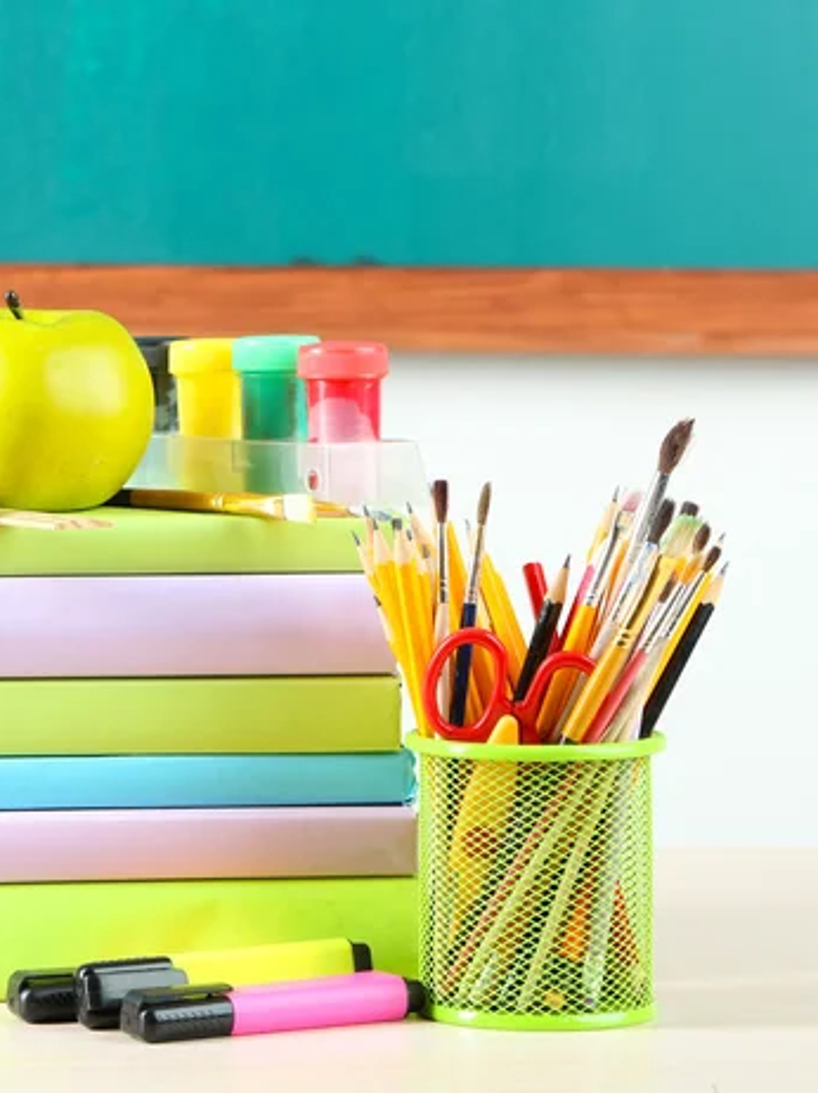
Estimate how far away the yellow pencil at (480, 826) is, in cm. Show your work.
Opposite edges: (509, 715), (456, 912)
Real size across the line of sight ≈ 7.2 cm
Apparent size = √((509 − 456)² + (912 − 715)²) = 204 px
Focal length ≈ 4040 px
Depth = focal length × real size / apparent size = 4040 × 7.2 / 204 = 142.6 cm
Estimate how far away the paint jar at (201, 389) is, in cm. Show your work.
Opposite edges: (199, 338), (213, 438)
Real size across the line of sight ≈ 4.0 cm
Apparent size = √((213 − 199)² + (438 − 338)²) = 101 px
Depth = focal length × real size / apparent size = 4040 × 4.0 / 101 = 160.0 cm
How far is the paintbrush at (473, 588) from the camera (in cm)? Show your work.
Opposite edges: (484, 483), (455, 725)
Real size across the line of sight ≈ 8.6 cm
Apparent size = √((484 − 455)² + (725 − 483)²) = 244 px
Depth = focal length × real size / apparent size = 4040 × 8.6 / 244 = 142.4 cm
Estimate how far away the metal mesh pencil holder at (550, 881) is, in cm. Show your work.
Opposite edges: (535, 746), (535, 1029)
Real size across the line of sight ≈ 10.0 cm
Apparent size = 1029 − 746 = 283 px
Depth = focal length × real size / apparent size = 4040 × 10.0 / 283 = 142.8 cm
